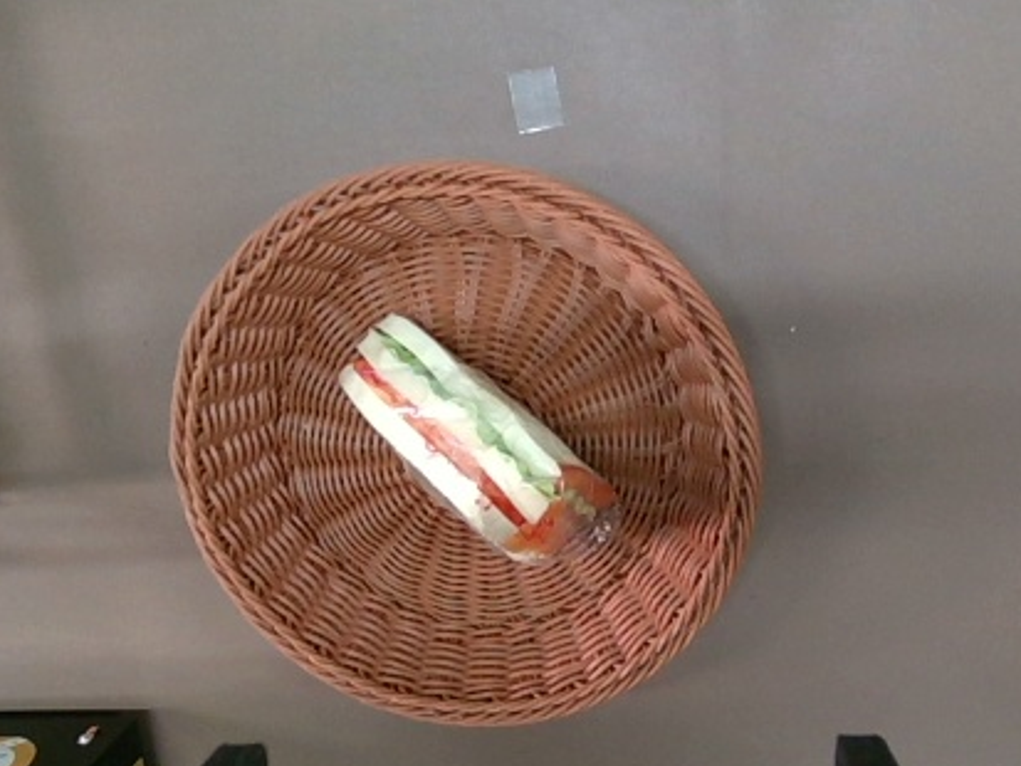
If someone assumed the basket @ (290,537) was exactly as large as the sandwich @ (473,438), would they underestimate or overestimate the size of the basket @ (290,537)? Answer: underestimate
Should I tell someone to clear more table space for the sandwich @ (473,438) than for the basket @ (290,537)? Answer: no
